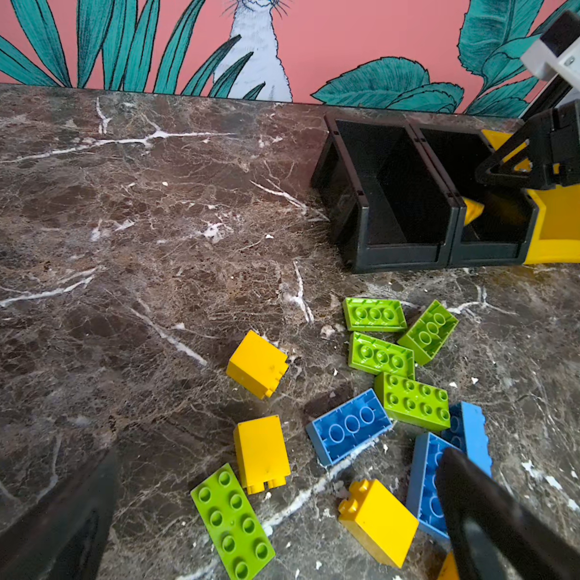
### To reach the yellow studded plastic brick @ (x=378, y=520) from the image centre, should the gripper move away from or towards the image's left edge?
Away from

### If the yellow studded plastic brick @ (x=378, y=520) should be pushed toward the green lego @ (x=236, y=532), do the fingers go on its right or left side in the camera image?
Right

